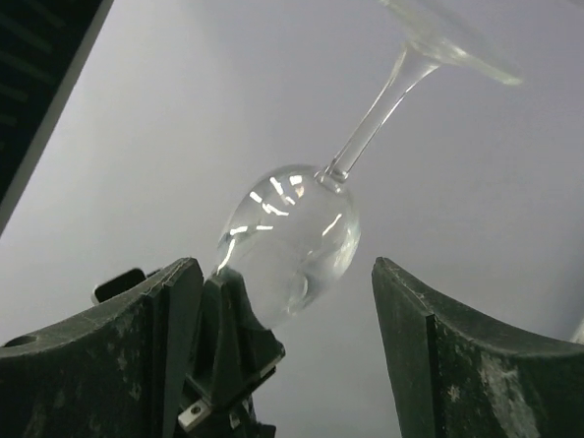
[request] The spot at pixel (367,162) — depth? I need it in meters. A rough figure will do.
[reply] 0.63 m.
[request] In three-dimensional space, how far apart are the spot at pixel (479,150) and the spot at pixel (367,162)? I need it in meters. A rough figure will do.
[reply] 0.19 m.
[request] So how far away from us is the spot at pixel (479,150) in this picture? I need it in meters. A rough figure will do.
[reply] 0.64 m.
